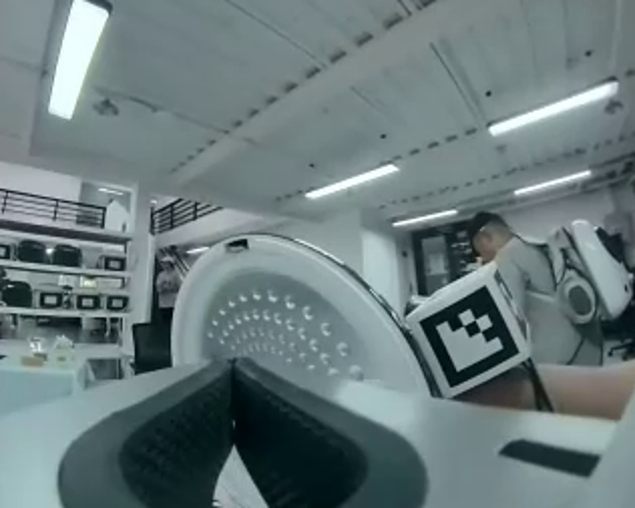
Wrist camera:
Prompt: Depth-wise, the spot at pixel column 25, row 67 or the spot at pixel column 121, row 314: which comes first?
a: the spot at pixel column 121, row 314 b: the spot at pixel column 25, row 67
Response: b

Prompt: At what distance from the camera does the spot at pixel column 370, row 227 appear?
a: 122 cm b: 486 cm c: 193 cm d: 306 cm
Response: b

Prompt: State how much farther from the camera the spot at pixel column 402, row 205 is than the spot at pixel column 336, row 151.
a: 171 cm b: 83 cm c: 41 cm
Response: a

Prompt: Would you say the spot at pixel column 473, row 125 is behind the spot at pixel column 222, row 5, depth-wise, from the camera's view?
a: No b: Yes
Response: b

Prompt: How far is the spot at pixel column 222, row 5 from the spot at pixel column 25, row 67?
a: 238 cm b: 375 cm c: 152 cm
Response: c

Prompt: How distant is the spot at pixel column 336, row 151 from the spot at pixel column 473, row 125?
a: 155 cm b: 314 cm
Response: a

